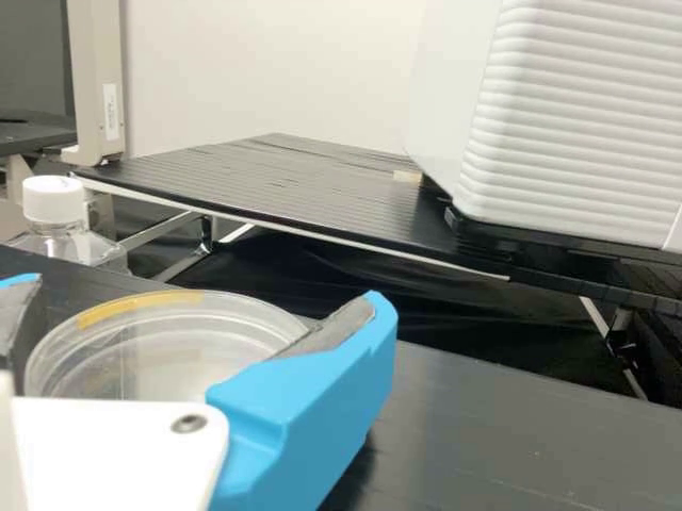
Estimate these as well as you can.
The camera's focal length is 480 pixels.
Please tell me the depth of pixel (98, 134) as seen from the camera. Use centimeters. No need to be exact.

I'd say 45 cm.

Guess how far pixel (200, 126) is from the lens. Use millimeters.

Looks like 1146 mm.

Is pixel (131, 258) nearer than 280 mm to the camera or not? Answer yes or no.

No

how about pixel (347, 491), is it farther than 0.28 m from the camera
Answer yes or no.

No

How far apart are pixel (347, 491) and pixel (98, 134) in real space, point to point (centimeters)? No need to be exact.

Around 42 cm, point to point.

